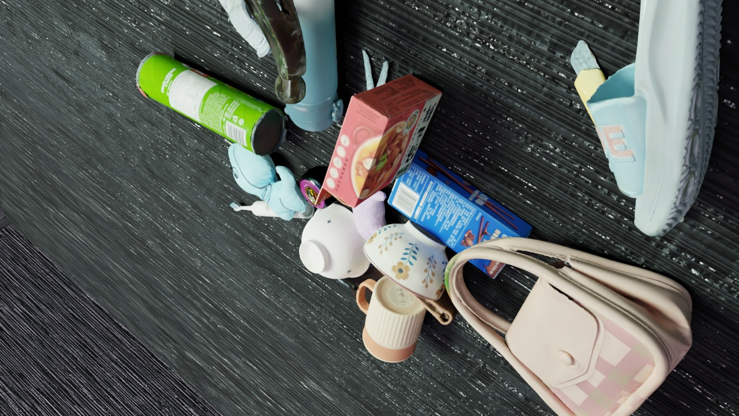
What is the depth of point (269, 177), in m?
0.771
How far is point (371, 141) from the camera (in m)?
0.506
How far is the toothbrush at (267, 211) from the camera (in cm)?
88.0
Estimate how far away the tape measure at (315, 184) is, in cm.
73.1
